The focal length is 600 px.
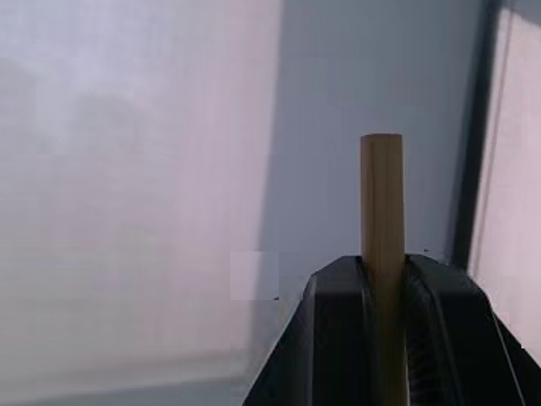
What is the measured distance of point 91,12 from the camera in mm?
513

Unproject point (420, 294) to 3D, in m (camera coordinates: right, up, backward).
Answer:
(0.020, -0.012, -0.079)

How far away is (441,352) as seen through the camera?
0.068 meters

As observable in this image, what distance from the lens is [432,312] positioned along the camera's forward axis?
0.073 m

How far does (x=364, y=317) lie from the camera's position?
0.070m

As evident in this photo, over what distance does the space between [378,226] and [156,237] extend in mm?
467

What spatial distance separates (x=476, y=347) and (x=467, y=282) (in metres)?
0.014

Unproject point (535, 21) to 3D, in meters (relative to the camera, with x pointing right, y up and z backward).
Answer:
(0.308, 0.212, -0.681)

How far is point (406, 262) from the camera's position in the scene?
93mm

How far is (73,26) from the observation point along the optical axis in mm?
508

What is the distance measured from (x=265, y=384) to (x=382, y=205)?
0.124 ft

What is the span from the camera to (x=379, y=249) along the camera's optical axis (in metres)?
0.092

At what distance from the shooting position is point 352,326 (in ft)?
0.224
